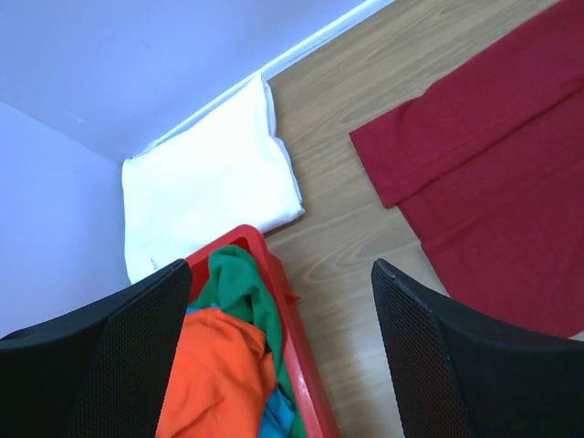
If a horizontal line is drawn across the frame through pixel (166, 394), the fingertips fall above it.
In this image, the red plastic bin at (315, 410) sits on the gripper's right.
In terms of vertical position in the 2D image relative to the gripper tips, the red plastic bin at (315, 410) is further down.
